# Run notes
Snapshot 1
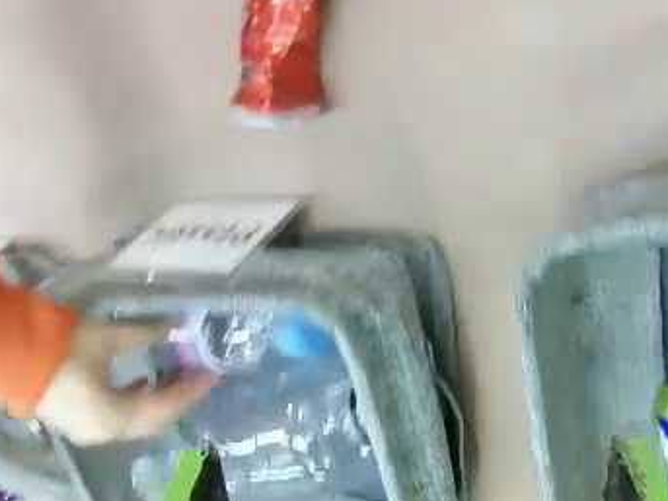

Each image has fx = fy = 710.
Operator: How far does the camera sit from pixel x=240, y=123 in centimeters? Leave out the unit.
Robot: 43.3
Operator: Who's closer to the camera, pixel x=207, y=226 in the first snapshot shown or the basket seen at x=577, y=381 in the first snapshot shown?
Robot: basket seen at x=577, y=381 in the first snapshot shown
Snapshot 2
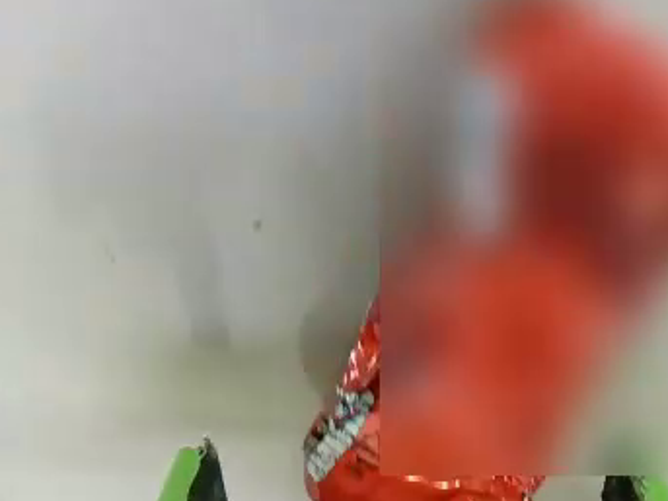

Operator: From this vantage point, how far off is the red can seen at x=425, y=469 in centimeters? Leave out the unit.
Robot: 14.1
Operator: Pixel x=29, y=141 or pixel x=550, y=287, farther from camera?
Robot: pixel x=29, y=141
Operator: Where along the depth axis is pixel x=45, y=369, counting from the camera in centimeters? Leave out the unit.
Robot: 18.4
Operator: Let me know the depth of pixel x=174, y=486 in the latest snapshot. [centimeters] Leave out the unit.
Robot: 12.6
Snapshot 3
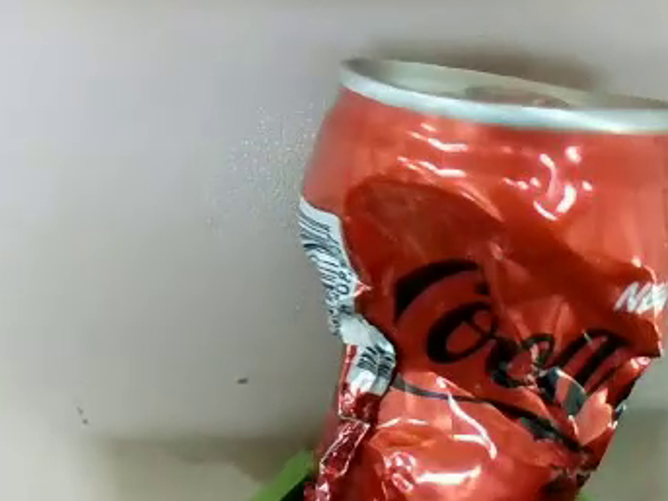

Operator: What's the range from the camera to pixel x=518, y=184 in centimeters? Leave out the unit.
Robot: 8.5
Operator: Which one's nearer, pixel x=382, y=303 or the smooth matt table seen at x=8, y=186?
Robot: pixel x=382, y=303
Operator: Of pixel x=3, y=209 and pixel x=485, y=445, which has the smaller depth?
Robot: pixel x=485, y=445
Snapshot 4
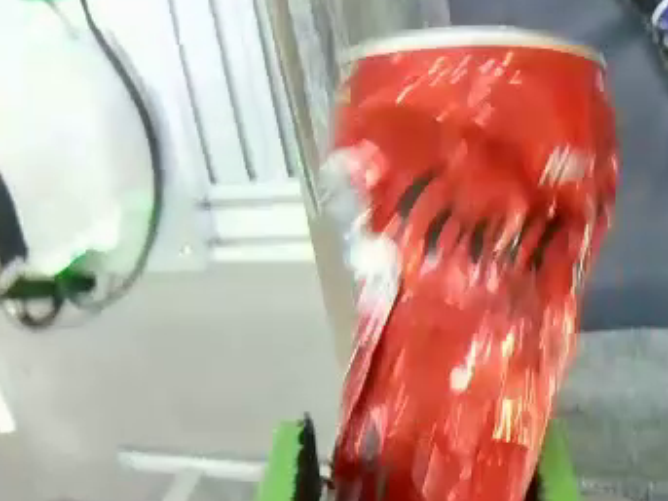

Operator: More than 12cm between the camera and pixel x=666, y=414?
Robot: yep
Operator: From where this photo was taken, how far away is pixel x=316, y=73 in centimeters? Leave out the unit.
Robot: 21.0
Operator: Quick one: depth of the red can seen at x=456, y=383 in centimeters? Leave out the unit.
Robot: 10.6
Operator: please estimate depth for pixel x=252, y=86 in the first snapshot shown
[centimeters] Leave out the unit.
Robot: 35.9
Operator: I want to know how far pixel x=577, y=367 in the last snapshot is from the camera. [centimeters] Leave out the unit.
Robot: 30.3
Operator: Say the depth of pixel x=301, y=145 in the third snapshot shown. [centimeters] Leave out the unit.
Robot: 13.0
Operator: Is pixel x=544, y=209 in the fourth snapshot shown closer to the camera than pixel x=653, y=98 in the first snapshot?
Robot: yep
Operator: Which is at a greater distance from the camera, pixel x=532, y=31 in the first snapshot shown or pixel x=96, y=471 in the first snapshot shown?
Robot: pixel x=96, y=471 in the first snapshot shown
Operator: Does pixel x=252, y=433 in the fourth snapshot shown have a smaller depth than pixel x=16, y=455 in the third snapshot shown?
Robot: nope
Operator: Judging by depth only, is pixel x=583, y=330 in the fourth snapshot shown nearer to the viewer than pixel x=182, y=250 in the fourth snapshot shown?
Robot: yep
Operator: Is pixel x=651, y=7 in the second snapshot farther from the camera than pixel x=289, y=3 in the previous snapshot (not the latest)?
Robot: yep
